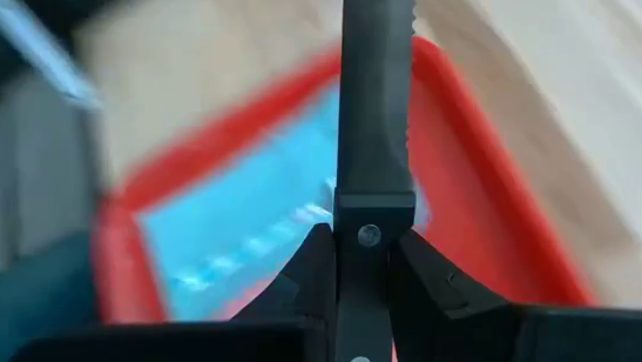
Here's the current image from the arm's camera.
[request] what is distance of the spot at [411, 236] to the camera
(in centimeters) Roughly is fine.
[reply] roughly 9 centimeters
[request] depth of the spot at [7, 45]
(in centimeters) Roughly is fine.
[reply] roughly 51 centimeters
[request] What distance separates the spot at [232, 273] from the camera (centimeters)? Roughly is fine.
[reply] roughly 31 centimeters
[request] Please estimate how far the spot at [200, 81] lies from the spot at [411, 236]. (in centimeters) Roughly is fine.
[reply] roughly 35 centimeters
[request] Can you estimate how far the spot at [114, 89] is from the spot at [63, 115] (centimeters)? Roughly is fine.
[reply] roughly 9 centimeters
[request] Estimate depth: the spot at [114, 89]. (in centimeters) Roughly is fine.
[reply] roughly 44 centimeters
